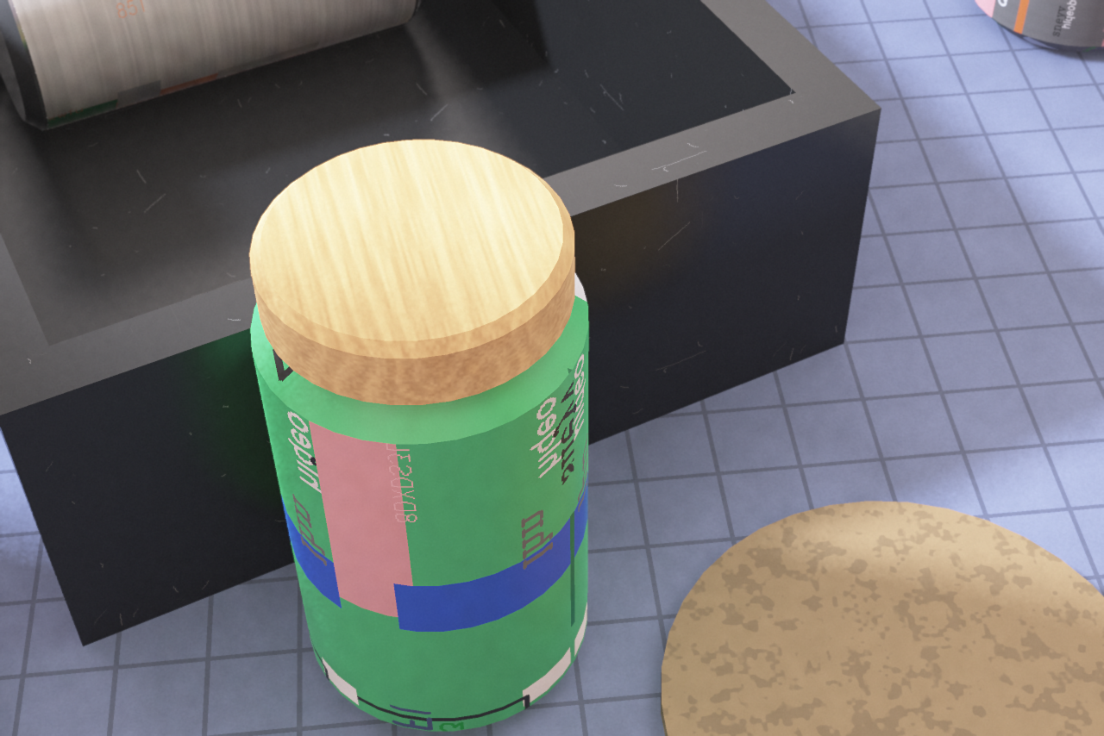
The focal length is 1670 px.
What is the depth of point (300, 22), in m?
0.480
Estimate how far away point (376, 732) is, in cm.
35.0
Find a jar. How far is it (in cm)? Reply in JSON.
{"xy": [429, 426], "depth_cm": 27.9}
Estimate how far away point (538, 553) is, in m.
0.314
